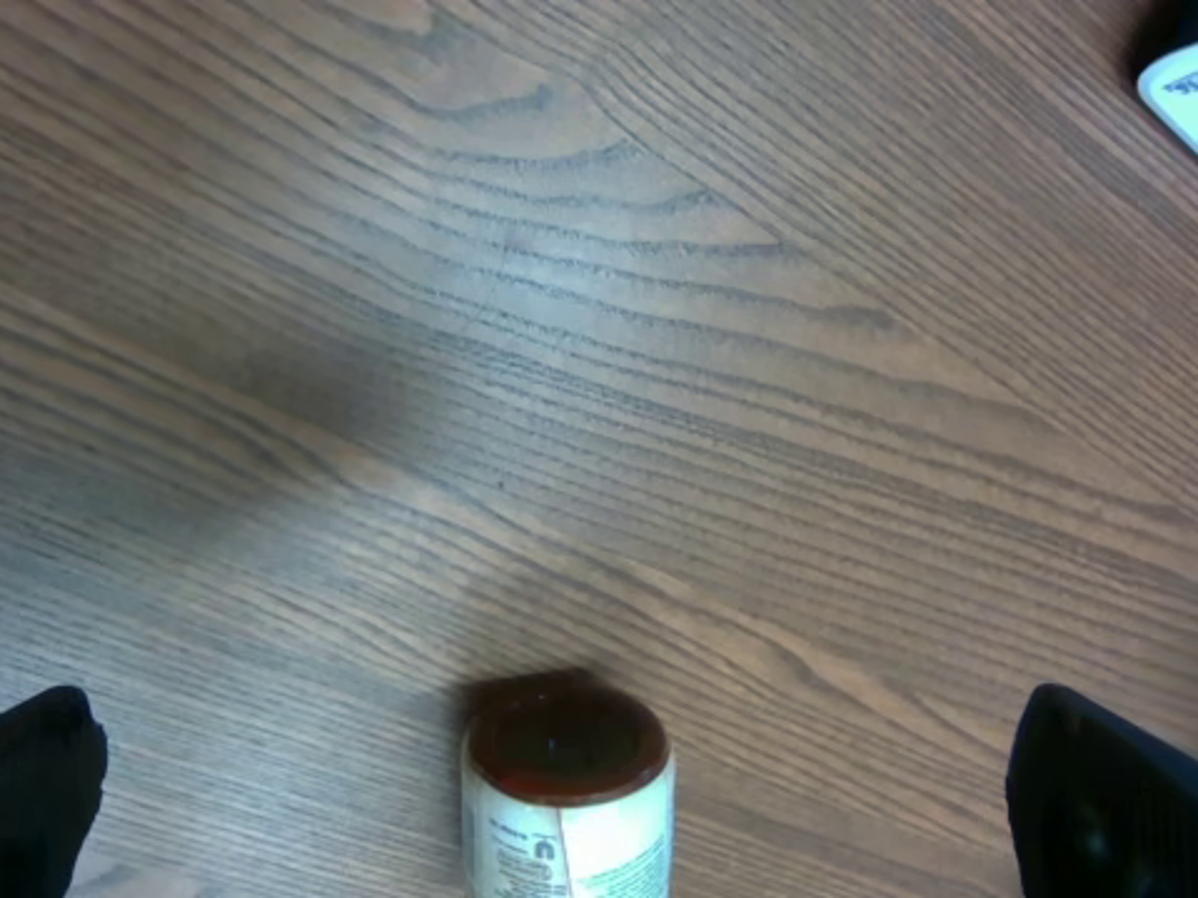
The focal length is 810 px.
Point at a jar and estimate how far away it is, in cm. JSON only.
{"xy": [570, 786], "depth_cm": 23.1}
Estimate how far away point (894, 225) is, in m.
0.280
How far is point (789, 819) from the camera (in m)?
0.336
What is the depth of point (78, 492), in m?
0.235
